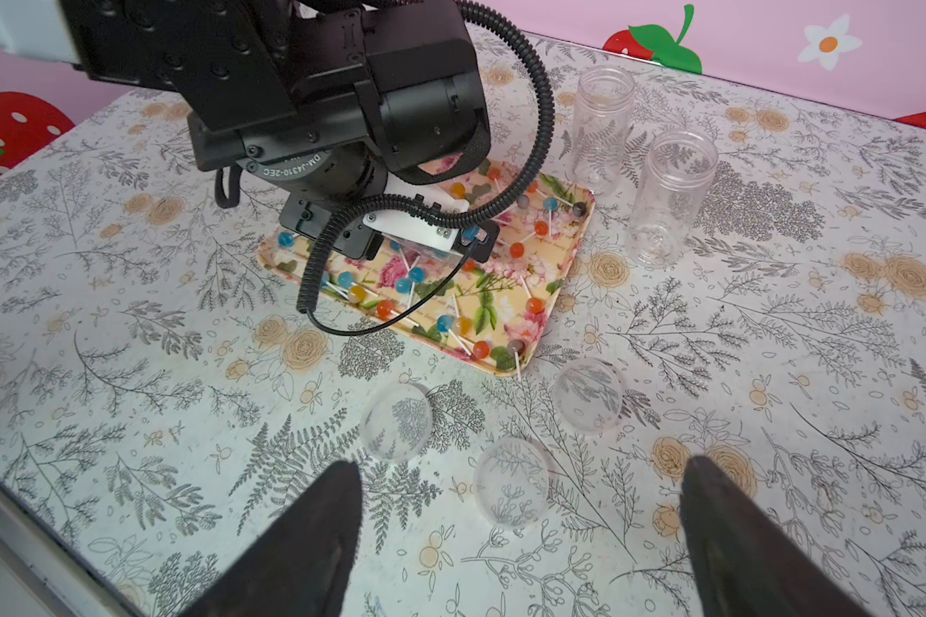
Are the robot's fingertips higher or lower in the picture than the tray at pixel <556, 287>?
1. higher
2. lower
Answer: 2
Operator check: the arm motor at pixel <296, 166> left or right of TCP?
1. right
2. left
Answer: 2
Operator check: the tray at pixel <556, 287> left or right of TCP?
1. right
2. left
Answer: 1
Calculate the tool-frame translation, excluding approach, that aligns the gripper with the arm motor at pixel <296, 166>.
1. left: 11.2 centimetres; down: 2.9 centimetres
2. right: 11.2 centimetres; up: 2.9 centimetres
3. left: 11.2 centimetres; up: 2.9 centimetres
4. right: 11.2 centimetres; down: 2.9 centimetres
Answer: 3
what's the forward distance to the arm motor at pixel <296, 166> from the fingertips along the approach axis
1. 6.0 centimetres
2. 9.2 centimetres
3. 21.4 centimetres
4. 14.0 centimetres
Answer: 4
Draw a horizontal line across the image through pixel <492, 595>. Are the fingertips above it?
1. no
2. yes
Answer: 2
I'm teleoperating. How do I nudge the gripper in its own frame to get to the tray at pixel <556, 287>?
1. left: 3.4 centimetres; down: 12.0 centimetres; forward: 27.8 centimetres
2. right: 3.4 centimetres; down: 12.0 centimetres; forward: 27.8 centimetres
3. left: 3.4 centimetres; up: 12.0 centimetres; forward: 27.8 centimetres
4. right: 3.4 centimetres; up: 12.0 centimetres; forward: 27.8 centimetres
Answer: 2
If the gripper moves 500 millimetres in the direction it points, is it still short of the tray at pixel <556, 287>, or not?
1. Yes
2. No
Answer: 2
